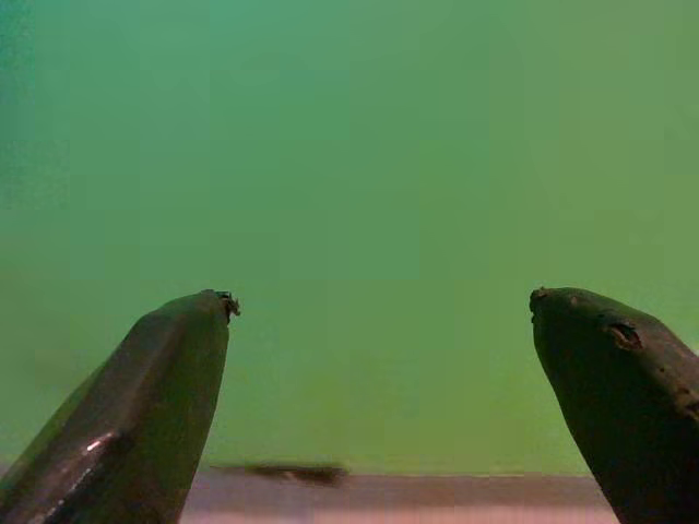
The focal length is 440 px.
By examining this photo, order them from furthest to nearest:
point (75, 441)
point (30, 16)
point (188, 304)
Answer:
point (30, 16) → point (188, 304) → point (75, 441)

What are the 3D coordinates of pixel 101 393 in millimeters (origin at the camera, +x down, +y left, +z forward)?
(19, 35, 62)

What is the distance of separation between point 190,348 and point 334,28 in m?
0.140

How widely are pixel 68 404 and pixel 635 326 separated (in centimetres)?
8.7

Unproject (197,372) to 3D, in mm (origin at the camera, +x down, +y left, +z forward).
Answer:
(20, 27, 79)

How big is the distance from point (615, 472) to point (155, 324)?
80 mm

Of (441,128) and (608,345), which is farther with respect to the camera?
(441,128)

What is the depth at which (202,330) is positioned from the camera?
0.269 ft

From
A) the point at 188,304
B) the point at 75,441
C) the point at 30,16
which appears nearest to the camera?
the point at 75,441

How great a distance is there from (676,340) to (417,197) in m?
0.134

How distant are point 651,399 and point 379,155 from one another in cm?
14.2

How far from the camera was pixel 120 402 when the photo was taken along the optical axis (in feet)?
0.198

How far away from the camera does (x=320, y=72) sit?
173mm

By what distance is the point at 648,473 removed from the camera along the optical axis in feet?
0.215

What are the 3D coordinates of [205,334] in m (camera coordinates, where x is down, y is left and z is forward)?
(0.014, 0.027, 0.084)

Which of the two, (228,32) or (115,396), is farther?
(228,32)

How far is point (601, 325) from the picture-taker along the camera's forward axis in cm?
7.6

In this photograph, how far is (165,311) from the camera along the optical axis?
8.1 centimetres

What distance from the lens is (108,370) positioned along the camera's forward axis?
2.58 inches

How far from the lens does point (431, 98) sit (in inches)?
7.15

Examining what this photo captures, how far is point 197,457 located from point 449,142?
0.509 feet

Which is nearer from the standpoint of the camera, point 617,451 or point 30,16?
point 617,451

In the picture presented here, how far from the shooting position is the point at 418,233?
201mm
